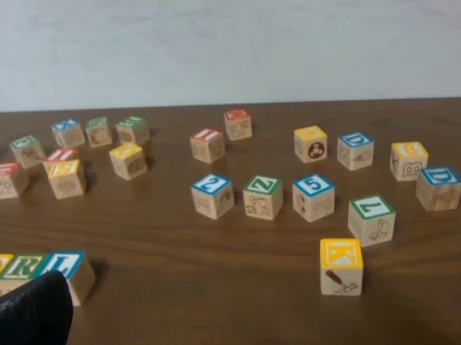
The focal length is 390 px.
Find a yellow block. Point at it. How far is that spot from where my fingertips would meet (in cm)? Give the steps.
Where the fingertips would meet: pixel (260, 306), depth ≈ 9.5 cm
Yellow block: pixel (341, 249), depth ≈ 29.1 cm
Ahead = object depth - fingertip depth = 29.1 - 9.5 = 19.6 cm
Right of the fingertips ≈ 6.0 cm
Down from the fingertips ≈ 3.0 cm
Total distance = √(ahead² + right² + down²) = √(19.6² + 6.0² + 3.0²) = 20.7 cm
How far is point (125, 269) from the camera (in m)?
0.337
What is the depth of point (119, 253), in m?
0.356
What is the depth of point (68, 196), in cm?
43.9
